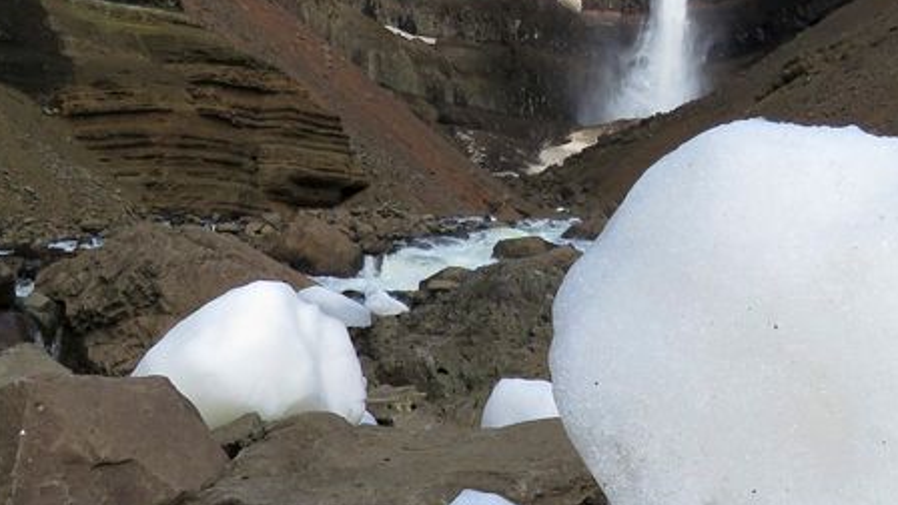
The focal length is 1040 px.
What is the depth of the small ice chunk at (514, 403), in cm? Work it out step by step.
Edges: (480, 419), (557, 405)
True size ≈ 36.6 cm
Size in pixels = √((557 - 480)² + (419 - 405)²) = 78 px
Distance from the camera = focal length × true size / size in pixels = 1040 × 36.6 / 78 = 488.0 cm
